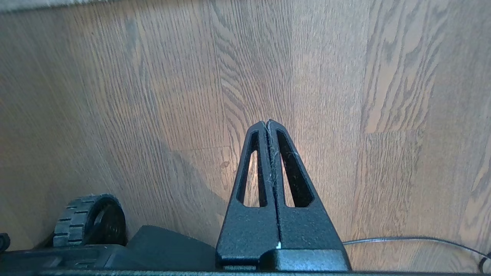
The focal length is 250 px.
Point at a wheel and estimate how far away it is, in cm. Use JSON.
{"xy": [91, 224], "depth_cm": 43.0}
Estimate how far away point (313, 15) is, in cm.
38.4
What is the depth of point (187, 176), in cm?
50.3
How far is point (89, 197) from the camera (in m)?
0.468
